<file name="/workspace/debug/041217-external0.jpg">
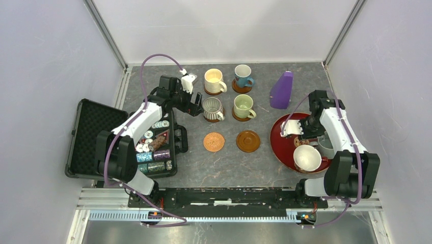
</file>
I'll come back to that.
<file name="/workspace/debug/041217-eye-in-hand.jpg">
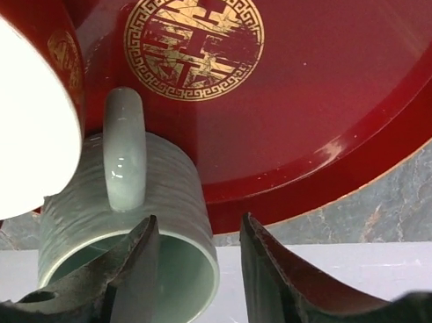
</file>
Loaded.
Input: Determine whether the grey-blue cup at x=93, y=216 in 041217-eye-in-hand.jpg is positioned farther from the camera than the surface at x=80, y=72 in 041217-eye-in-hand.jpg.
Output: Yep.
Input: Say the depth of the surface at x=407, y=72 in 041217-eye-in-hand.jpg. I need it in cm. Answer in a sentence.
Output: The distance between the lens and the surface at x=407, y=72 in 041217-eye-in-hand.jpg is 22.4 cm.
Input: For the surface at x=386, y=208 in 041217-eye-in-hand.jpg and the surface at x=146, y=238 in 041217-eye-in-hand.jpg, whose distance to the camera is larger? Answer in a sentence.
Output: Looking at the surface at x=386, y=208 in 041217-eye-in-hand.jpg and the surface at x=146, y=238 in 041217-eye-in-hand.jpg, the one further back is the surface at x=386, y=208 in 041217-eye-in-hand.jpg.
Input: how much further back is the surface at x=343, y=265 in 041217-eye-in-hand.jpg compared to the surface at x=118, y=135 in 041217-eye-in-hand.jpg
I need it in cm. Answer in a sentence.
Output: Along the optical axis, the surface at x=343, y=265 in 041217-eye-in-hand.jpg is offset behind the surface at x=118, y=135 in 041217-eye-in-hand.jpg by 23.7 cm.
